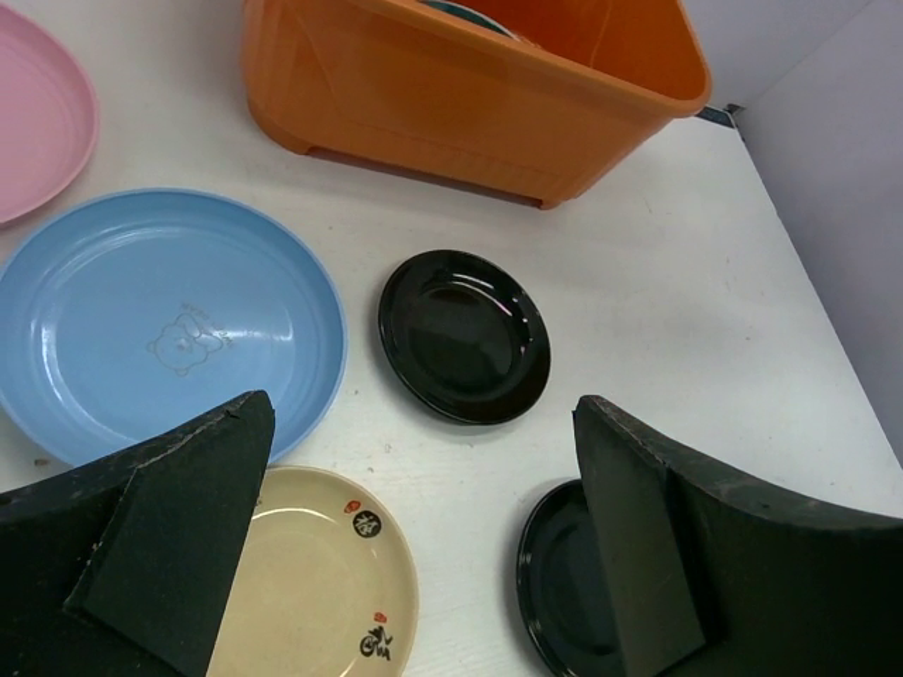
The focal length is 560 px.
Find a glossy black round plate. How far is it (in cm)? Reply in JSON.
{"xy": [462, 332], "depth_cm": 44.5}
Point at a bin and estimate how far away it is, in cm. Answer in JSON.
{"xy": [397, 83], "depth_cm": 38.7}
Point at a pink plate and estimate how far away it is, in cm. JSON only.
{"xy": [48, 99], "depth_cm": 37.8}
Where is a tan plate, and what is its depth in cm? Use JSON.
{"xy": [320, 605], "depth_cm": 32.1}
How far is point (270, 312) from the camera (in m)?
0.381
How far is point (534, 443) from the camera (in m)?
0.438
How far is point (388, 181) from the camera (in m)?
0.485
